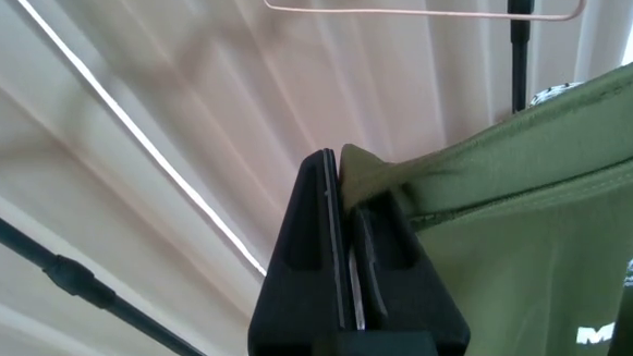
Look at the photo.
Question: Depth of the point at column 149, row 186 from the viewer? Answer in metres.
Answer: Its depth is about 0.669 metres.

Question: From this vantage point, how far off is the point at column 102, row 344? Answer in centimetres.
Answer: Depth: 82.0 centimetres.

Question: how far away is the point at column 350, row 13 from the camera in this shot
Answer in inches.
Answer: Approximately 26.5 inches.

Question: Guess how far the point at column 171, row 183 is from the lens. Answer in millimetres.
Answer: Depth: 668 millimetres.

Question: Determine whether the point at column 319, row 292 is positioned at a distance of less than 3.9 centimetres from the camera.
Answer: No.

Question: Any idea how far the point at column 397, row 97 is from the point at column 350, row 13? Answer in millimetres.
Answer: They're about 242 millimetres apart.

